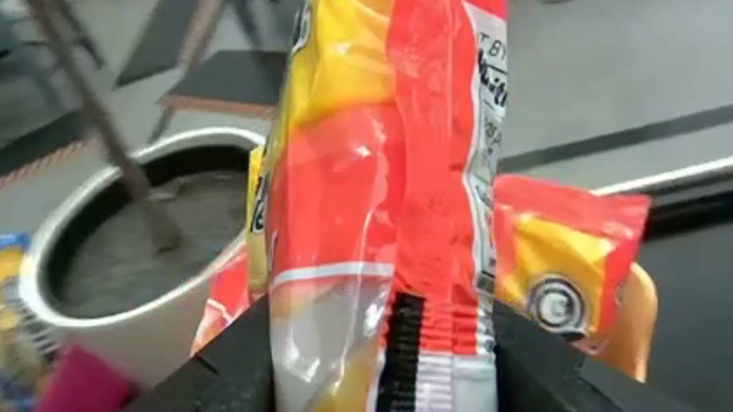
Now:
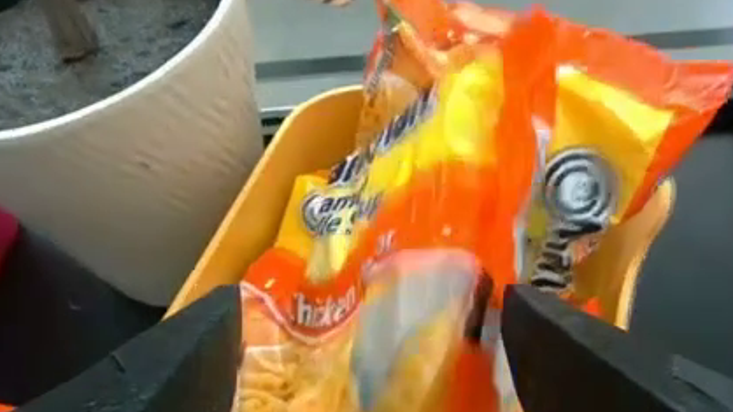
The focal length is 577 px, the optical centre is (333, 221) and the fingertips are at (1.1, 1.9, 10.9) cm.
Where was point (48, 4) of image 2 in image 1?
[144, 210]
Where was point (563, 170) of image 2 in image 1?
[541, 293]
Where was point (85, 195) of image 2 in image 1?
[176, 355]
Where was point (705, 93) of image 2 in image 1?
[631, 222]
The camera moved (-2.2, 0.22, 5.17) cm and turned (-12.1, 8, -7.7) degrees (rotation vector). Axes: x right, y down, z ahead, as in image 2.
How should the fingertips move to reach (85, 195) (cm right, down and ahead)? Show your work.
In image 1: (176, 355)
Lens distortion: small, but the parallax is too slight for a reliable depth
Depth ≈ 19.0 cm
Right of the camera = (x − centre x) × depth ÷ focal length = (85 − 333) × 19.0 ÷ 577 = -8.2 cm
Down from the camera = (y − centre y) × depth ÷ focal length = (195 − 221) × 19.0 ÷ 577 = -0.9 cm
Offset = (right, down, depth) − fingertips = (-8.2, -0.9, 19.0) − (1.1, 1.9, 10.9) = (-9.3, -2.8, 8.1) cm
If I closed now, would that point be between the fingertips? no
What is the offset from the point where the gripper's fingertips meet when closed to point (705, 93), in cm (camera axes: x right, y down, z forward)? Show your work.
In image 1: (631, 222)
Lens distortion: small
Without the rotation = (631, 222) rotated by (12.1, -8, 7.7) degrees = (544, 136)
Shift in x = 544 − 705 = -161 px
Pixels from centre = 544 − 333 = 211 px
Depth = (focal length × move right − pixels from centre × move ahead) ÷ shift = (577 × (-2.2) − 211 × 5.17) ÷ (-161) = (-1269.4 − 1090.87) ÷ (-161) = -2360.27 ÷ (-161) = 14.7 cm
Right of the camera = (x − centre x) × depth ÷ focal length = (705 − 333) × 14.7 ÷ 577 = 9.5 cm
Down from the camera = (y − centre y) × depth ÷ focal length = (93 − 221) × 14.7 ÷ 577 = -3.3 cm
Offset = (right, down, depth) − fingertips = (9.5, -3.3, 14.7) − (1.1, 1.9, 10.9) = (8.4, -5.2, 3.8) cm
If I closed now, would that point be between the fingertips? no
